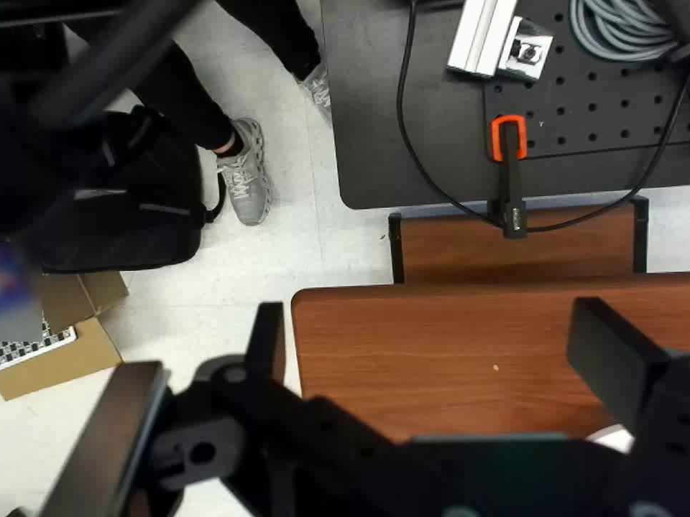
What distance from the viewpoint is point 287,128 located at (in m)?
1.281

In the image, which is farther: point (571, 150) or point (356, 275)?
point (356, 275)

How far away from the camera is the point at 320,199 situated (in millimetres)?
1310

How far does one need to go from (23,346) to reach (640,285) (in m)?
1.339

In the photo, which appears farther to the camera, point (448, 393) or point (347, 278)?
point (347, 278)

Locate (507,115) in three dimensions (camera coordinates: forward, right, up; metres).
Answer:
(0.473, 0.145, 0.128)

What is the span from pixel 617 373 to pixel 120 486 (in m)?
0.118

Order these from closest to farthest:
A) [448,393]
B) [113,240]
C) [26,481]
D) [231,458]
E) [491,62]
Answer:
[231,458]
[491,62]
[448,393]
[113,240]
[26,481]

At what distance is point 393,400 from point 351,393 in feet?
0.141

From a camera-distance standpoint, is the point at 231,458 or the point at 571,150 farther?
the point at 571,150

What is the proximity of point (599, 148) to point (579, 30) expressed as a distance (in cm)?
10.0

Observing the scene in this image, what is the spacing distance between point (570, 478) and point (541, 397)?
1.459 ft

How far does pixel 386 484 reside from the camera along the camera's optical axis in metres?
0.074

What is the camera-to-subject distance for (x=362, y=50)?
0.491 meters

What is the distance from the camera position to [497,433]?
0.518 m

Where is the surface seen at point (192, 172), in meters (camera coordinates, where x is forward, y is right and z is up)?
(1.280, -0.372, 0.209)

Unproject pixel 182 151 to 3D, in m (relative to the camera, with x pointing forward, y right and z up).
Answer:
(1.259, -0.390, 0.256)

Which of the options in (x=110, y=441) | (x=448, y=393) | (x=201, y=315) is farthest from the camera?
(x=201, y=315)

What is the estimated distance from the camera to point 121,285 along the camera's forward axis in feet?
4.731

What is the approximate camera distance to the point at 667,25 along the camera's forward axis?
0.416m

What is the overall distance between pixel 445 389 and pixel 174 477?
430 mm

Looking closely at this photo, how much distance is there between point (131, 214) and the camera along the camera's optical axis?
116.5cm

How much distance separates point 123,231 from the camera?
115.8 cm
